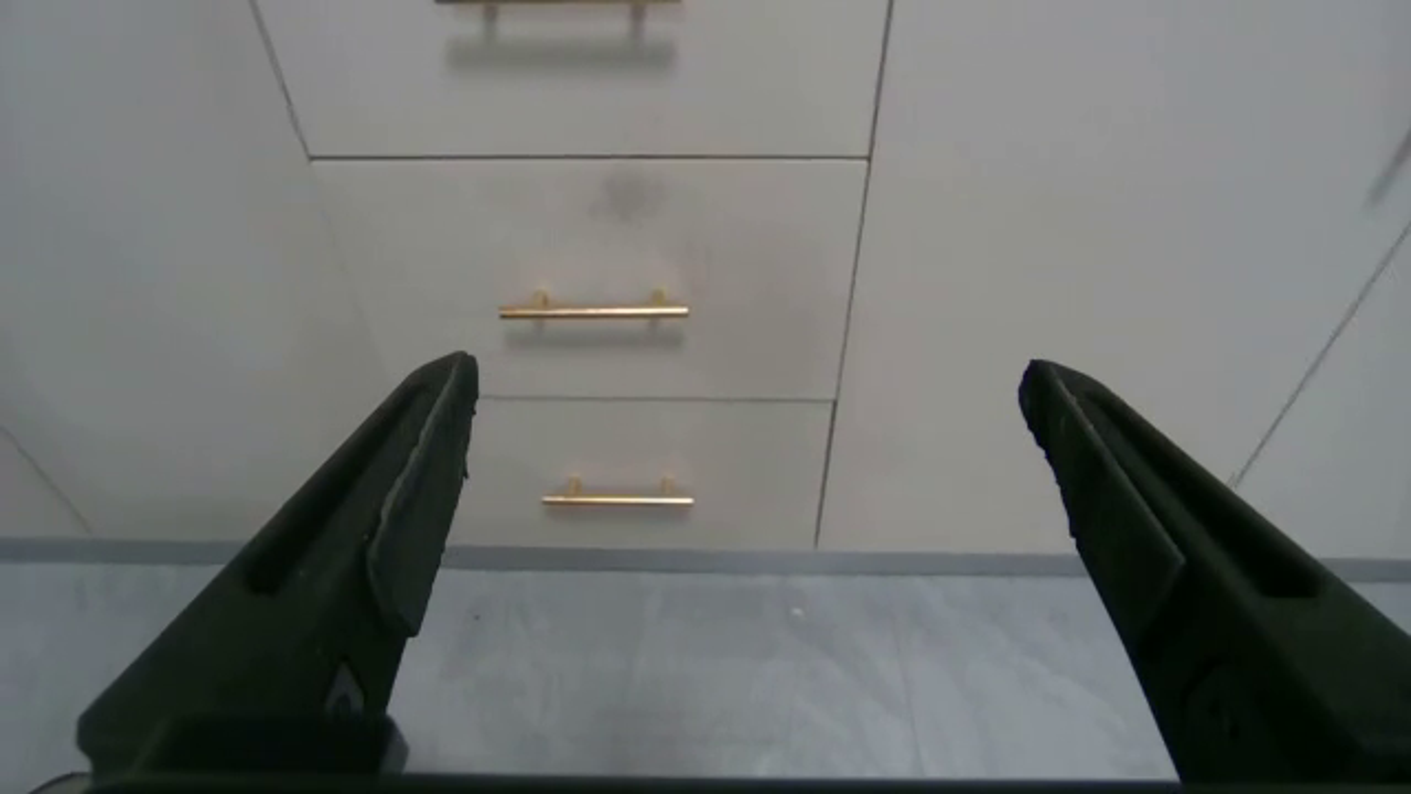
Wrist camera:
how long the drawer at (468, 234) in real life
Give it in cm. A ruler laid along the drawer at (468, 234) would read about 41.3 centimetres.
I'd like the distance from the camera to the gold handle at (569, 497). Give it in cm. The z-distance from the camera to the gold handle at (569, 497) is 76.9 centimetres.
